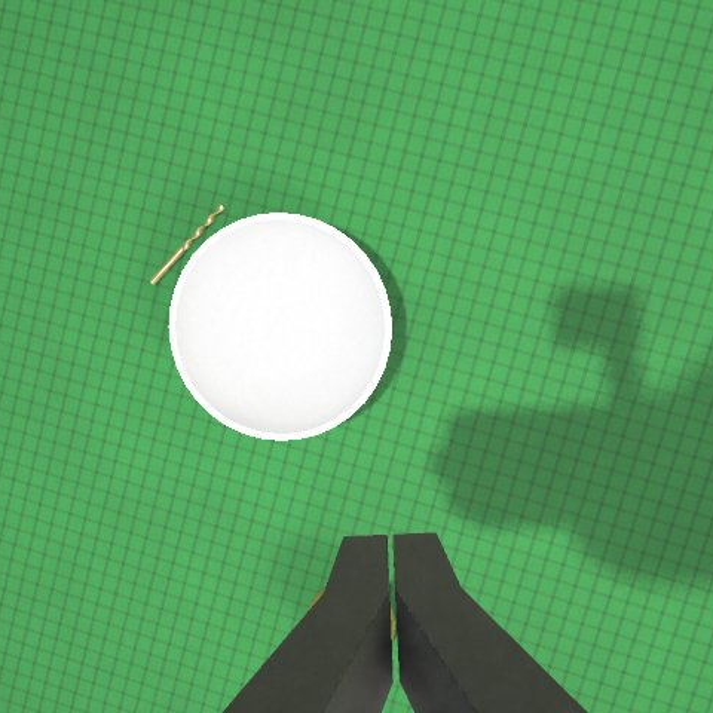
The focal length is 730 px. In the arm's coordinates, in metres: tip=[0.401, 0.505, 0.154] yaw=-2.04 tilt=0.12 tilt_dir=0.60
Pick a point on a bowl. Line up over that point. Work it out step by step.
Bowl: at (280, 326)
Where the gripper would land: (433, 404)
Error right in the picture ≈ -0.073 m
Error up in the picture ≈ 0.043 m
Picture right, in the arm's axes = (cos(yaw), sin(yaw)) = (cos(-2.04), sin(-2.04)) = (-0.452, -0.892)
Picture up, in the arm's axes = (-sin(yaw), cos(yaw)) = (0.892, -0.452)
Move = error right × picture right + error up × picture up = -0.073 × (-0.452, -0.892) + 0.043 × (0.892, -0.452) = (0.071, 0.046) m
Goal = tip + move = (0.401, 0.505) + (0.071, 0.046) = (0.472, 0.551) m
Length of the move = √(0.071² + 0.046²) = 0.085 m
Lined up already (within 0.02 m)? 0.085 ≥ 0.02, so no
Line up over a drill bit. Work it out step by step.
Drill bit: at (184, 247)
Where the gripper would land: (433, 404)
Error right in the picture ≈ -0.119 m
Error up in the picture ≈ 0.083 m
Picture right, in the arm's axes = (cos(yaw), sin(yaw)) = (cos(-2.04), sin(-2.04)) = (-0.452, -0.892)
Picture up, in the arm's axes = (-sin(yaw), cos(yaw)) = (0.892, -0.452)
Move = error right × picture right + error up × picture up = -0.119 × (-0.452, -0.892) + 0.083 × (0.892, -0.452) = (0.128, 0.069) m
Goal = tip + move = (0.401, 0.505) + (0.128, 0.069) = (0.529, 0.574) m
Length of the move = √(0.128² + 0.069²) = 0.145 m
Lined up already (within 0.02 m)? 0.145 ≥ 0.02, so no
